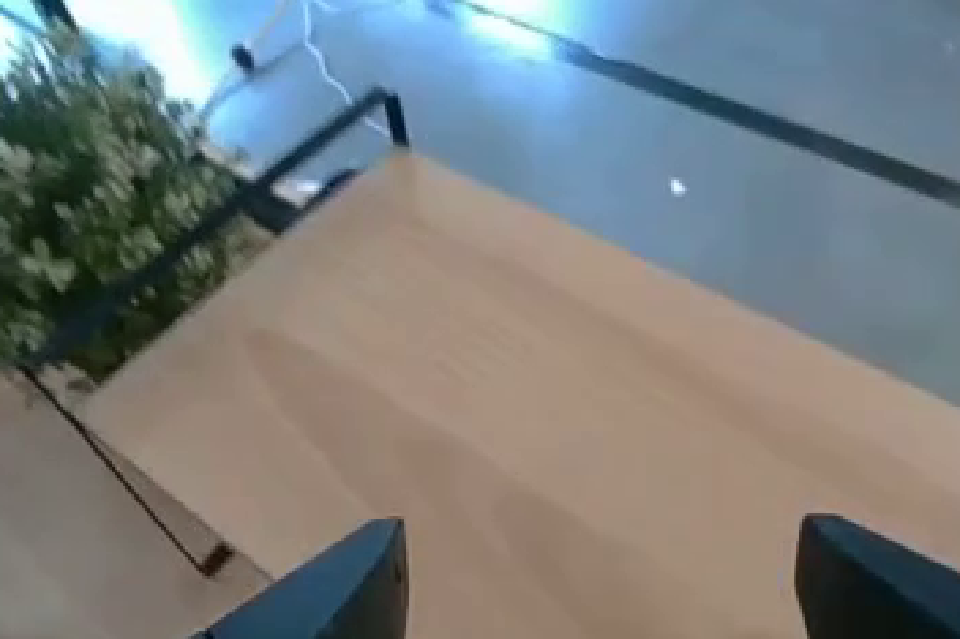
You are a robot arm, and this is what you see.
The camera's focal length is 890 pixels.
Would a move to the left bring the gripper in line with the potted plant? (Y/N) Y
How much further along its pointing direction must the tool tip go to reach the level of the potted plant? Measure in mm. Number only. 303
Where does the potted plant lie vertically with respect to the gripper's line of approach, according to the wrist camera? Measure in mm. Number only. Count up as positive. 14
